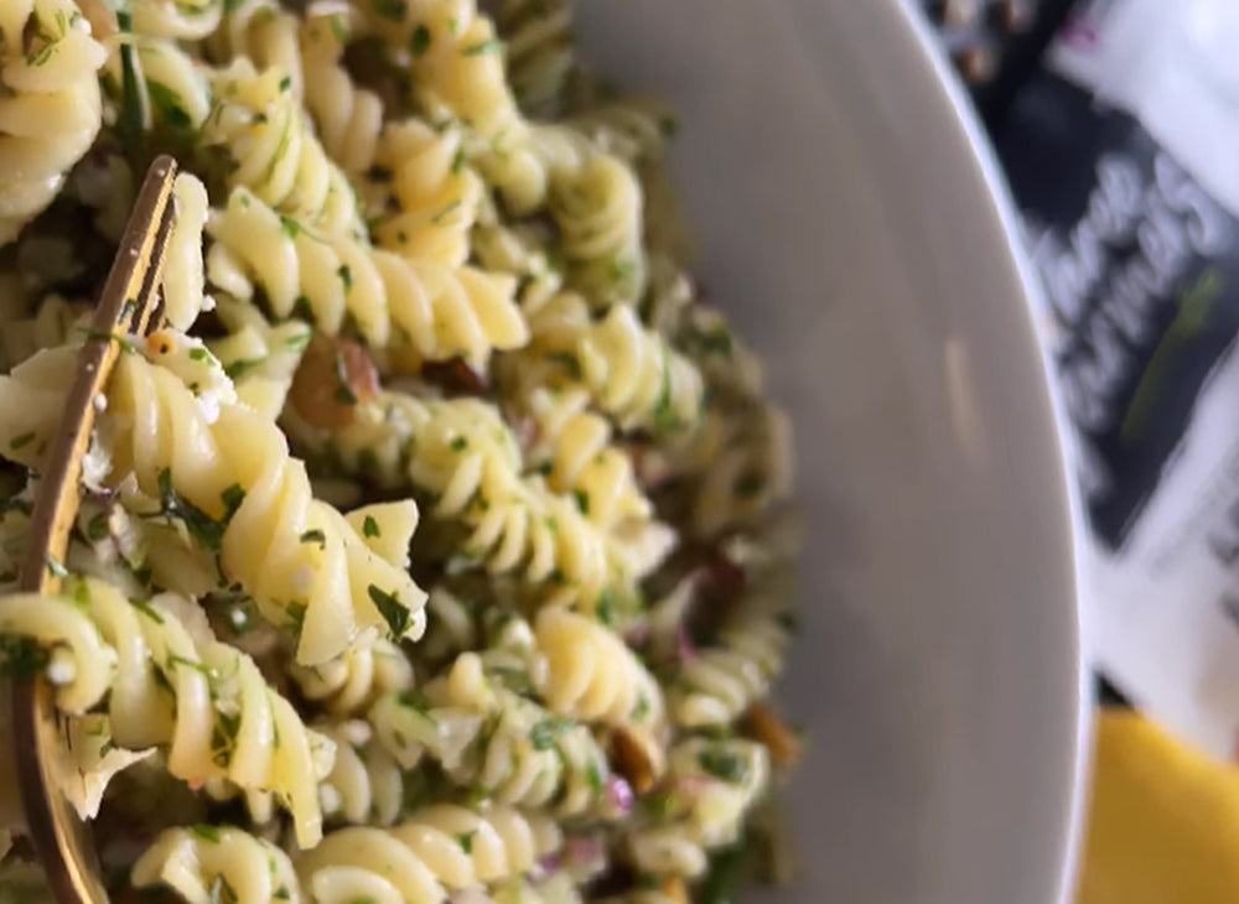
Prompt: How big is the spiral pasta noodle @ [259, 514] along its longest side?
(1) 2 cm
(2) 1 cm
(3) 4 cm
Response: (3)

Prompt: What's the end-to-end length of the green herb flake @ [188, 514]? In cm, please.
Response: 1 cm

